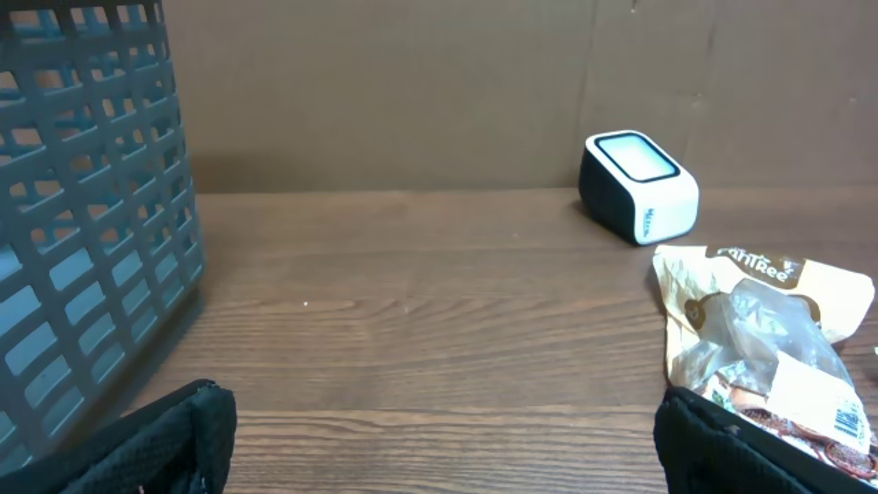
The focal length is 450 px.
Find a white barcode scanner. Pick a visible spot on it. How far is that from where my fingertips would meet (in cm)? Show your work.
Where the fingertips would meet: at (436, 405), depth ≈ 9.5 cm
White barcode scanner: at (638, 190), depth ≈ 45.8 cm
Ahead = object depth - fingertip depth = 45.8 - 9.5 = 36.3 cm
Right of the fingertips ≈ 20.5 cm
Down from the fingertips ≈ -9.3 cm
Straight-line distance = sqrt(ahead^2 + right^2 + down^2) = sqrt(36.3^2 + 20.5^2 + (-9.3)^2) = 42.7 cm
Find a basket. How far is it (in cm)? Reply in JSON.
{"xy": [102, 255], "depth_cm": 25.6}
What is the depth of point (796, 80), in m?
0.543
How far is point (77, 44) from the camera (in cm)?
23.0
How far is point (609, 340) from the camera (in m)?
0.354
